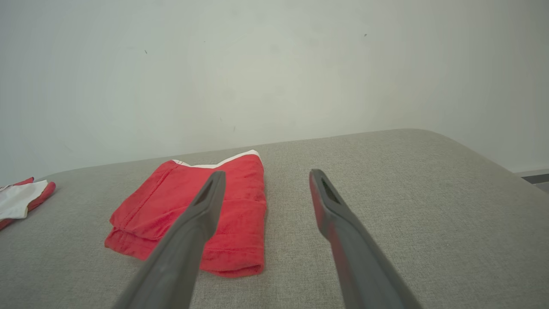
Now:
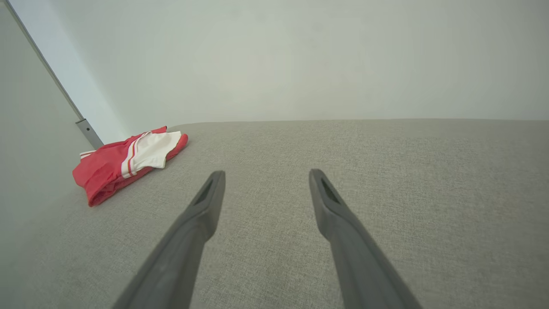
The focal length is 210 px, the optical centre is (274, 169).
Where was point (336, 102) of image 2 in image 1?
[209, 139]
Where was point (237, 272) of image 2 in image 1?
[88, 281]
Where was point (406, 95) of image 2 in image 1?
[258, 130]
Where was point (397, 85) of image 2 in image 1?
[250, 123]
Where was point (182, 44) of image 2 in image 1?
[50, 93]
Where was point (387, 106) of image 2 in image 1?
[247, 139]
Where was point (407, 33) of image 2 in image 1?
[247, 87]
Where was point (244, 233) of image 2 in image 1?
[98, 252]
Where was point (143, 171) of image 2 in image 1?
[1, 224]
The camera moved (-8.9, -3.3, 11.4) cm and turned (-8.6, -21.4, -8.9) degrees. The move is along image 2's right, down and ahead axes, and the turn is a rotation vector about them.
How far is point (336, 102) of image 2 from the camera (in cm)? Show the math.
In image 1: (209, 139)
Lens distortion: small
Corrected for the turn = (209, 139) rotated by (8.6, 21.4, 8.9) degrees = (296, 104)
Shift in x = 296 - 336 = -40 px
Pixels from centre = 296 - 274 = 22 px
Depth = (focal length * move right - pixels from centre * move ahead) / shift = (210 * (-8.9) - 22 * 11.4) / (-40) = (-1869 - 250.8) / (-40) = -2119.8 / (-40) = 53.0 cm
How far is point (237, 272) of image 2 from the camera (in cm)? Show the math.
In image 1: (88, 281)
Lens distortion: too large to triangulate
Estimated depth: about 18.5 cm
